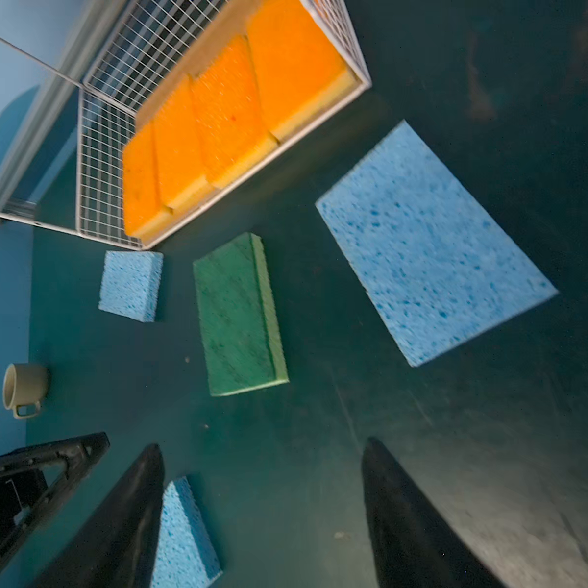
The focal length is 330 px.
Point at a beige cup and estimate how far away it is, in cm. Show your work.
Pixel: (25, 376)
Endpoints: (25, 363), (25, 418)
Size in the image = 418 - 363 = 55 px
Actual size: about 9.3 cm
Distance = focal length * actual size / size in the image = 330 * 9.3 / 55 = 55.8 cm
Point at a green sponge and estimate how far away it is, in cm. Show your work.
Pixel: (244, 358)
Endpoints: (222, 246), (250, 390)
Size in the image = sqrt((250 - 222)^2 + (390 - 246)^2) = 147 px
Actual size: about 11.7 cm
Distance = focal length * actual size / size in the image = 330 * 11.7 / 147 = 26.3 cm
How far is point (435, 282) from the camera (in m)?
0.185
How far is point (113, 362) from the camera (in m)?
0.431
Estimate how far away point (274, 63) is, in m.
0.263
